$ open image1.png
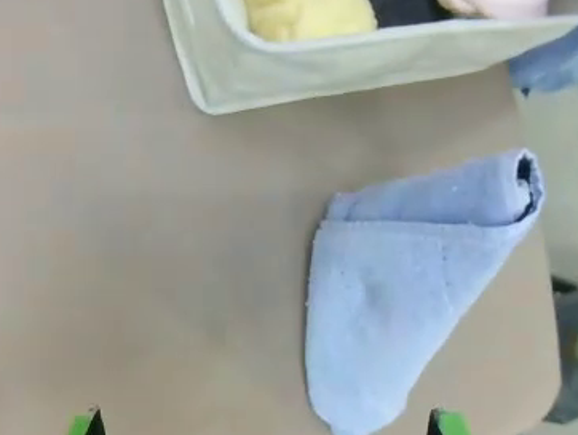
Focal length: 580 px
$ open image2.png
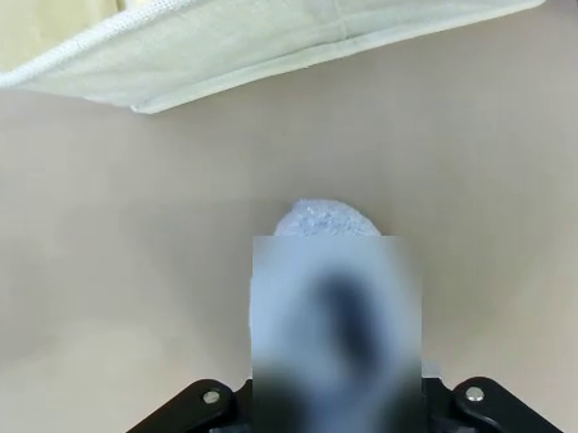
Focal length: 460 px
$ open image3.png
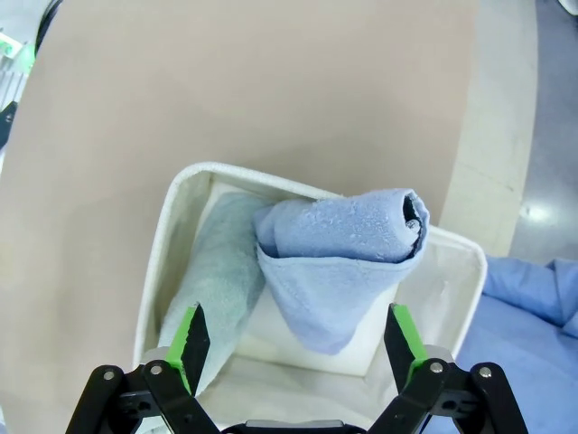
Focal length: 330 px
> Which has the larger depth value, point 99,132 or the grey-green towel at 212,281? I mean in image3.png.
Point 99,132
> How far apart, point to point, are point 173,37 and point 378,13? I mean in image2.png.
~95 millimetres
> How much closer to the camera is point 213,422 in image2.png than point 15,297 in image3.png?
242 millimetres
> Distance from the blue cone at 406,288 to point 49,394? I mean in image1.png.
~265 millimetres
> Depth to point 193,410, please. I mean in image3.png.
~74 millimetres
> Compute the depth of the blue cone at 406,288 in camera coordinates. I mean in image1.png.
~349 millimetres
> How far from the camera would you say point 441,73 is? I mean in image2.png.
~256 millimetres
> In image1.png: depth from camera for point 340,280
~394 millimetres
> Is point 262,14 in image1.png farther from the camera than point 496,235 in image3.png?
No
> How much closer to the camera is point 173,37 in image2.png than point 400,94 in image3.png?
220 millimetres
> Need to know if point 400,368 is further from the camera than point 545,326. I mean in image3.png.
No
